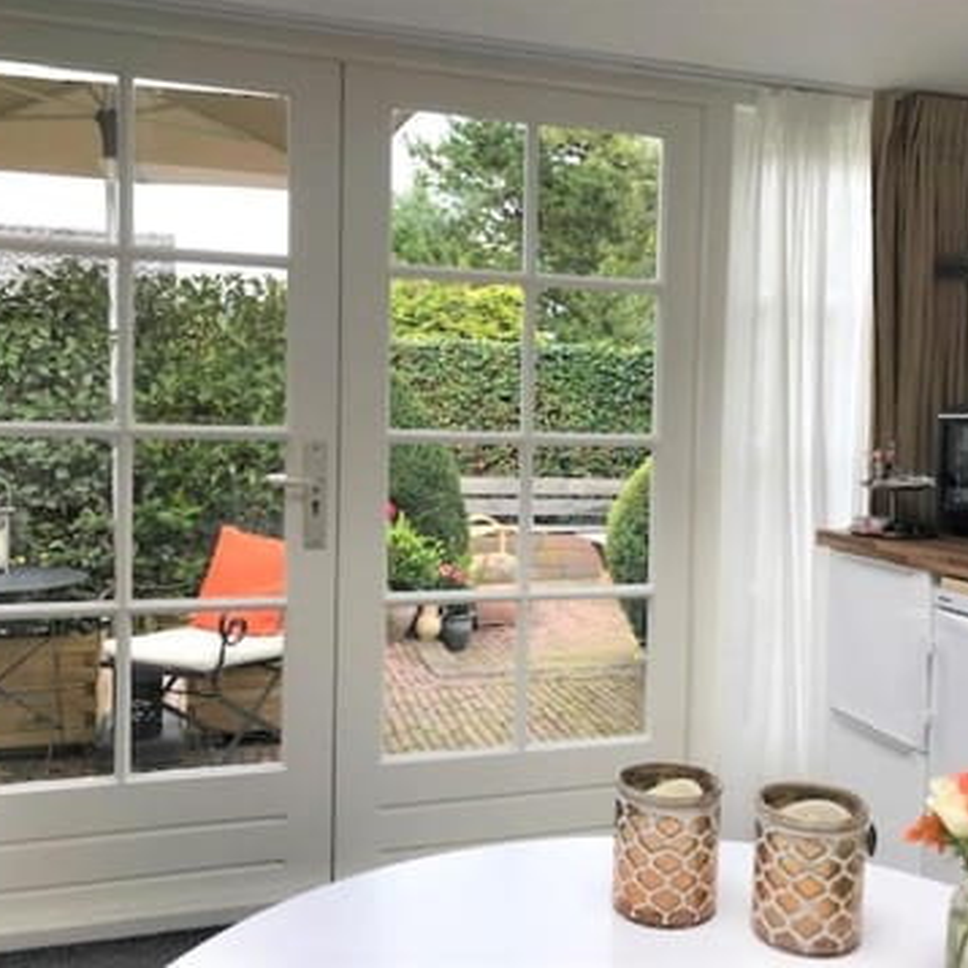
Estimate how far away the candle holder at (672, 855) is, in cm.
109.3
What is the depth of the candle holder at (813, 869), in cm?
104.1
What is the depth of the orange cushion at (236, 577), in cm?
267.6
